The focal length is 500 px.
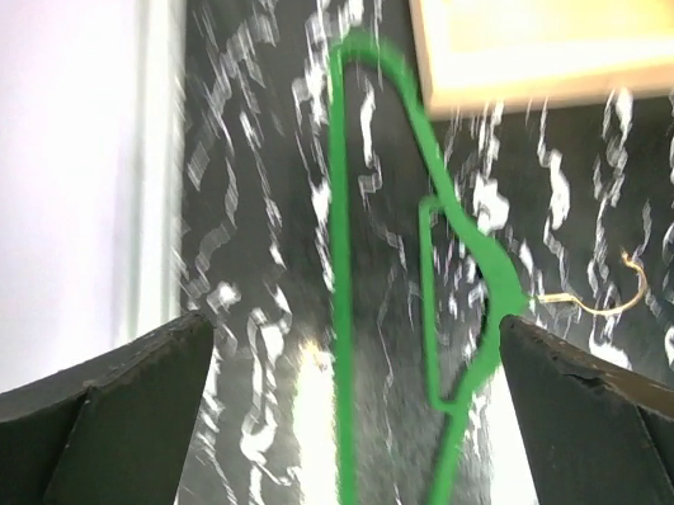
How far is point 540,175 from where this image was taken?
0.367 meters

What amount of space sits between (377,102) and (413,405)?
0.755 feet

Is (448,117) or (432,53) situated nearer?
(432,53)

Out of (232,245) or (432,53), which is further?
(232,245)

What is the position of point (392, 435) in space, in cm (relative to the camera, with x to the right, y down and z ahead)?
(4.0, 13.1, 34.8)

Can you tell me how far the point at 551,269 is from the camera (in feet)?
1.167

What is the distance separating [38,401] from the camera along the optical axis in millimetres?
81

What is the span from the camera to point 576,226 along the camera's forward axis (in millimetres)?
359

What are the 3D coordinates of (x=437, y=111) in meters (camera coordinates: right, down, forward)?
(0.077, -0.108, 0.375)

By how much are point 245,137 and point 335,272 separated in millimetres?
127

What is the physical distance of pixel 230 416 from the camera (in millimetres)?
359

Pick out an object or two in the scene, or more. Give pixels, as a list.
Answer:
- hanger [432,334]

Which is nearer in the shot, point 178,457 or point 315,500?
point 178,457

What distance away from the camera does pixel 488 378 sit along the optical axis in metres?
0.347

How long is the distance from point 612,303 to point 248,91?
320 millimetres

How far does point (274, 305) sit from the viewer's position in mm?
368

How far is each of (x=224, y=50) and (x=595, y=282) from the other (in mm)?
339

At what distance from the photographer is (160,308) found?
1.234 feet
